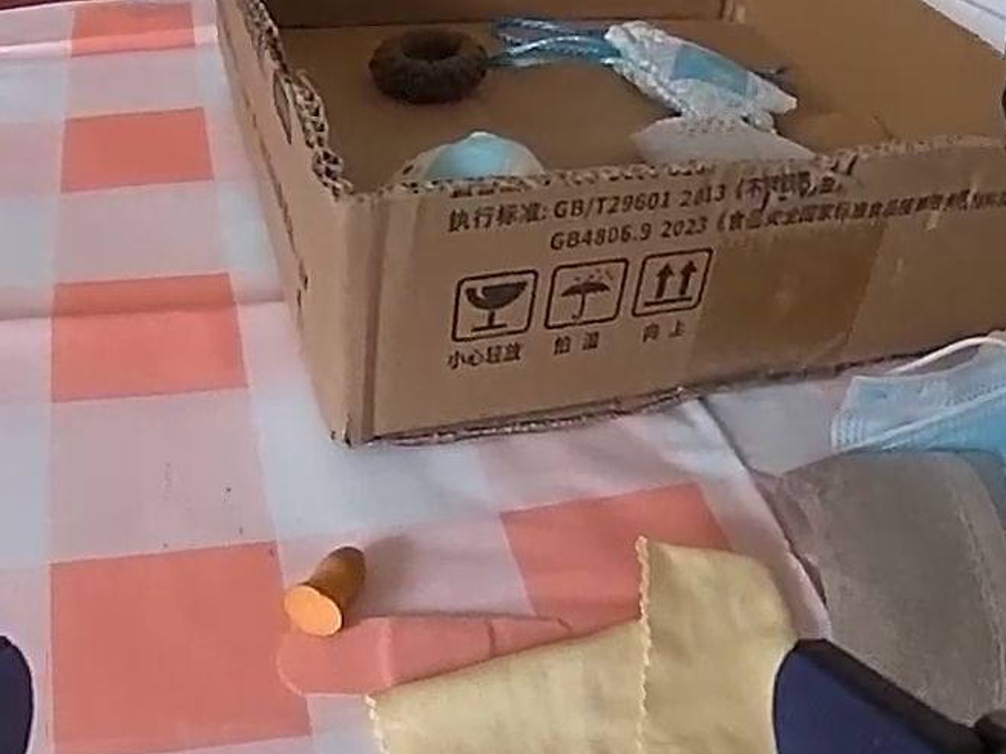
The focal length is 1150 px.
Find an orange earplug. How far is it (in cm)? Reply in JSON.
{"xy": [327, 587], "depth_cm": 25.1}
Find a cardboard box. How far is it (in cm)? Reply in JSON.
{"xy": [723, 301], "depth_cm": 29.5}
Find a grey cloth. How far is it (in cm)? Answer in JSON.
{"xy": [922, 576], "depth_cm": 24.9}
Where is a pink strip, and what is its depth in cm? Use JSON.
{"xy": [399, 653], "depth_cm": 24.8}
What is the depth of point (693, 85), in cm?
40.0
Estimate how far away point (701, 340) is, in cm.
30.4
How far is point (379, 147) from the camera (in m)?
0.388
